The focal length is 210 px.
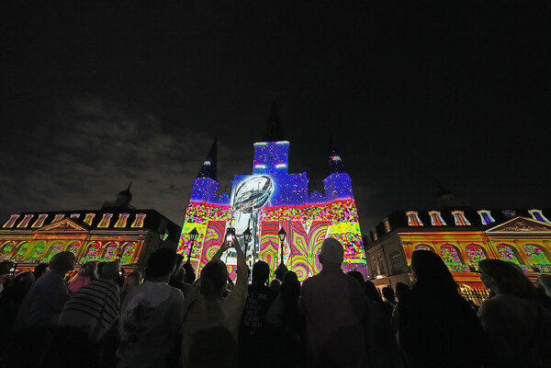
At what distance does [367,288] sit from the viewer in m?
4.21

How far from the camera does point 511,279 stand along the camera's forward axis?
100 inches

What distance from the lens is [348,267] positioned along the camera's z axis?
16.9 metres

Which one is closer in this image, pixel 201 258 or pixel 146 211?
pixel 201 258

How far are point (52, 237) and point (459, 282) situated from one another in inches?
1875

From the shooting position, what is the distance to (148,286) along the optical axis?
2.40 meters

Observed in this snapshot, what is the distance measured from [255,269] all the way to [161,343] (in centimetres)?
141

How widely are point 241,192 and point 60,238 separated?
2518 cm

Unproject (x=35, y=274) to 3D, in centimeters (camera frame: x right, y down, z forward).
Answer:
(-674, 254, 587)

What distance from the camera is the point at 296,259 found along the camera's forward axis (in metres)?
17.4

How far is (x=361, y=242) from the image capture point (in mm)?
18391

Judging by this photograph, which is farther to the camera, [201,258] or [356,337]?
[201,258]

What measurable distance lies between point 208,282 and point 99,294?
1.77 meters

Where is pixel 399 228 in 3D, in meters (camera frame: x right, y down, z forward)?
(14.94, 5.39, 25.30)

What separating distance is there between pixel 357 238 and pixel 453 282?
1713 cm

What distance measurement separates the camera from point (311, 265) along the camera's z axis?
17.1 meters

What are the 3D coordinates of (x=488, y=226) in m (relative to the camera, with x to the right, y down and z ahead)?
(24.12, 4.85, 23.73)

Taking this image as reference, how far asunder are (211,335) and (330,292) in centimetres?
133

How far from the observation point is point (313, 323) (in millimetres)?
2439

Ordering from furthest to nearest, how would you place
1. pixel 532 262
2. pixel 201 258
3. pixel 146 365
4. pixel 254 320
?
pixel 532 262
pixel 201 258
pixel 254 320
pixel 146 365

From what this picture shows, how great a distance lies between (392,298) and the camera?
15.8 ft

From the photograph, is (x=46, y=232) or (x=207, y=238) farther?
(x=46, y=232)

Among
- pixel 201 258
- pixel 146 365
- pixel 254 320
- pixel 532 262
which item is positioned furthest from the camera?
pixel 532 262
